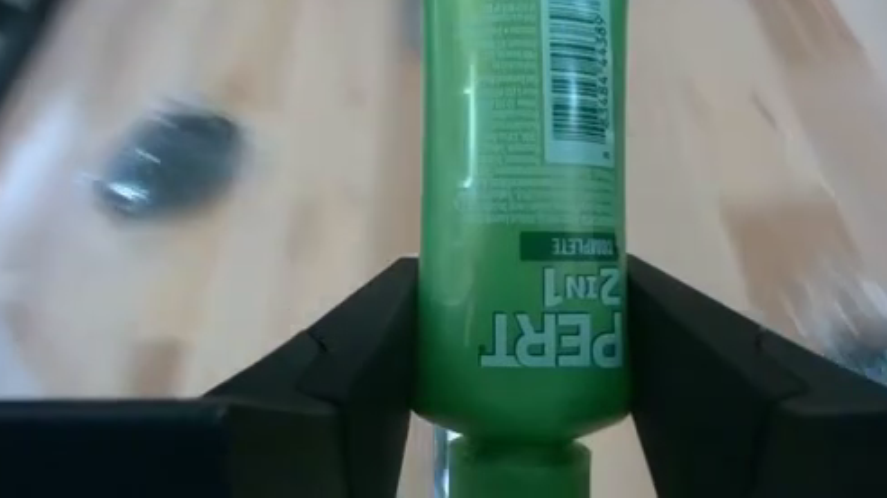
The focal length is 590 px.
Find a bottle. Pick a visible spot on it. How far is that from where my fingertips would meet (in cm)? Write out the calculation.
Where the fingertips would meet: pixel (521, 281), depth: about 11.0 cm
Bottle: pixel (525, 192), depth: about 9.0 cm
Forward = object depth - fingertip depth = 9.0 - 11.0 = -2.0 cm
Right of the fingertips: about -0.1 cm
Down from the fingertips: about -1.7 cm
Total distance = sqrt(forward^2 + right^2 + down^2) = sqrt((-2.0)^2 + (-0.1)^2 + (-1.7)^2) = 2.6 cm
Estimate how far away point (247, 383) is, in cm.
6.1
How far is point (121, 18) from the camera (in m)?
0.49
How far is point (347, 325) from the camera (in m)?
0.07
